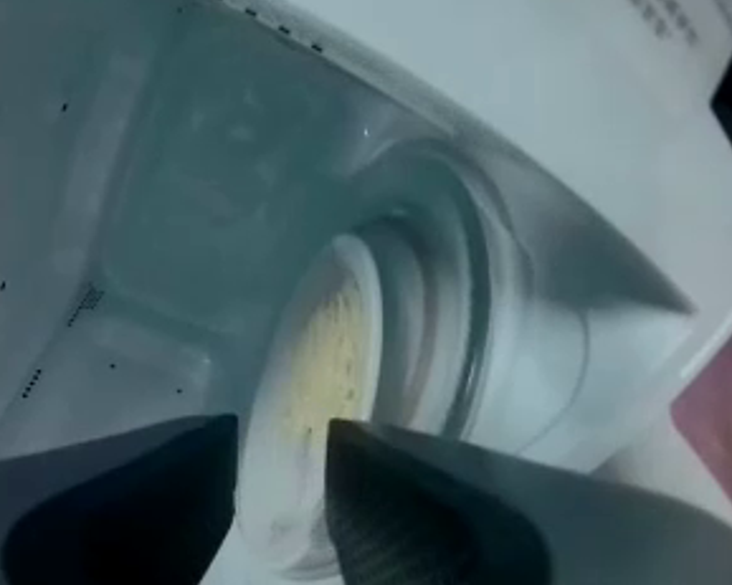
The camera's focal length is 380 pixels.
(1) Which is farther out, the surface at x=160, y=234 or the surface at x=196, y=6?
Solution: the surface at x=160, y=234
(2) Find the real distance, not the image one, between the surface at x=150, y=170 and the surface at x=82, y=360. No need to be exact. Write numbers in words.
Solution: seventeen centimetres
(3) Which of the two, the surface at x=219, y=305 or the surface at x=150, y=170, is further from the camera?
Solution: the surface at x=219, y=305
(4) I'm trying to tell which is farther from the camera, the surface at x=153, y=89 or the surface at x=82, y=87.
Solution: the surface at x=153, y=89
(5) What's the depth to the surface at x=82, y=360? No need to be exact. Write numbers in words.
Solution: twenty-six centimetres
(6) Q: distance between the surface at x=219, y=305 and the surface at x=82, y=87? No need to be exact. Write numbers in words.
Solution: twenty-three centimetres
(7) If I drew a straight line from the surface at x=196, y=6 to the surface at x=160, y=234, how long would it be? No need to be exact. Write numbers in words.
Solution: nineteen centimetres
